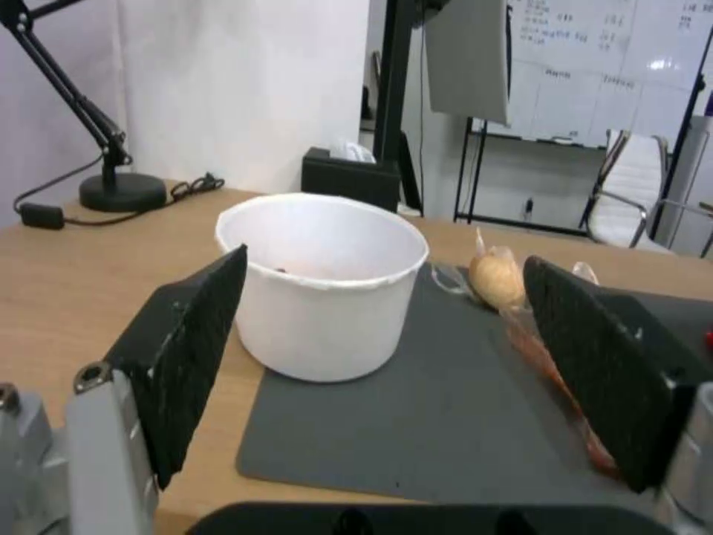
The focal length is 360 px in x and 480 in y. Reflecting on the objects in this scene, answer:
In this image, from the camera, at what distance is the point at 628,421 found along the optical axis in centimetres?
8.2

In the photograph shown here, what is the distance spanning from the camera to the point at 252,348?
36.0 centimetres

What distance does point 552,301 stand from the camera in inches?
4.31

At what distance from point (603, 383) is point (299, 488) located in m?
0.228

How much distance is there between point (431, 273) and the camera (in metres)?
0.593

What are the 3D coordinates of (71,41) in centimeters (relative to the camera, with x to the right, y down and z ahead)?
(-58.9, -35.3, 73.9)

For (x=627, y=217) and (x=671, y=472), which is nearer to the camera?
(x=671, y=472)

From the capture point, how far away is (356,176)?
0.722 m

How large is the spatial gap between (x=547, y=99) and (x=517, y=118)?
9.67 inches

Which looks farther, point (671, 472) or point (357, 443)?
point (357, 443)

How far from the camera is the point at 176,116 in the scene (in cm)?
82.0

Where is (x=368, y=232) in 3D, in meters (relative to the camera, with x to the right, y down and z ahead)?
(0.016, -0.036, 0.485)

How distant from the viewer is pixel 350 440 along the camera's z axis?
0.302m

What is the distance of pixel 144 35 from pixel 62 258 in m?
0.476

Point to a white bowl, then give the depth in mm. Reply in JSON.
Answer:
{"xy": [322, 289], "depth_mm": 296}

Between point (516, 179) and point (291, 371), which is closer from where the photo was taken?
point (291, 371)

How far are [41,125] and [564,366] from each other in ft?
3.492

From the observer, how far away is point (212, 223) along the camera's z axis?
66.1 centimetres
